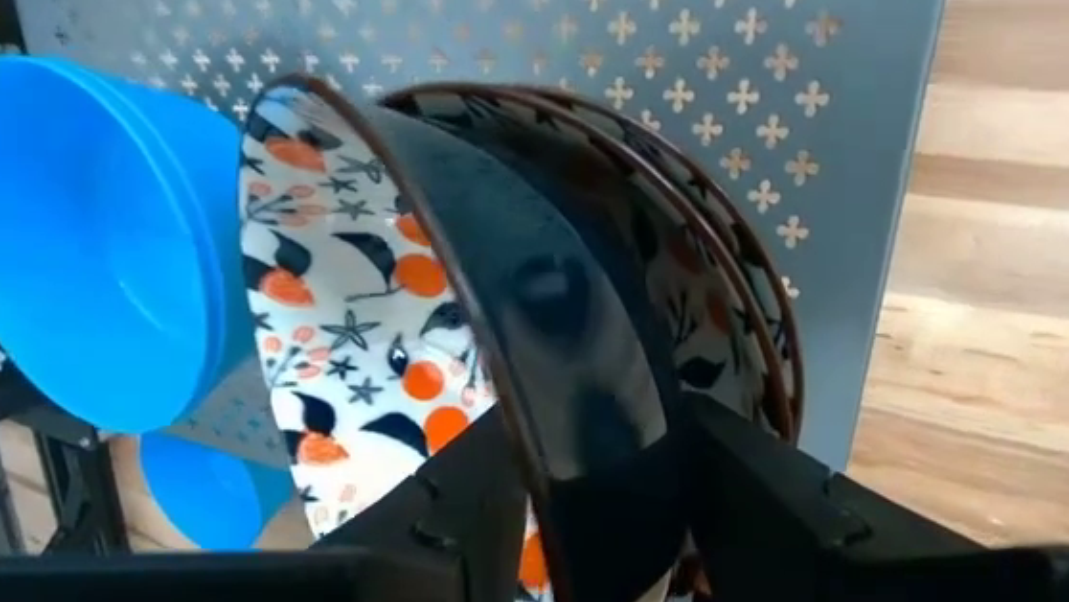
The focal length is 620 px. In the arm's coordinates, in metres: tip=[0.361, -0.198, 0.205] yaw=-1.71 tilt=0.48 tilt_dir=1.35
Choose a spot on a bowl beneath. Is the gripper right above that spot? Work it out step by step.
Bowl beneath: pixel (730, 294)
Spot straight below the gripper: (785, 227)
Error right in the picture ≈ 0.015 m (measured parallel to the ground, though from here the point appears left of the landing spot)
Error up in the picture ≈ 0.020 m (measured parallel to the ground, though from here the point appears below the landing spot)
Picture right, in the arm's axes = (cos(yaw), sin(yaw)) = (cos(-1.71), sin(-1.71)) = (-0.139, -0.990)
Picture up, in the arm's axes = (-sin(yaw), cos(yaw)) = (0.990, -0.139)
Move = error right × picture right + error up × picture up = 0.015 × (-0.139, -0.990) + 0.020 × (0.990, -0.139) = (0.018, -0.018) m
Target = tip + move = (0.361, -0.198) + (0.018, -0.018) = (0.379, -0.216) m
Distance to move = √(0.018² + (-0.018)²) = 0.025 m
Lined up (within 0.02 m)? 0.025 ≥ 0.02, so no
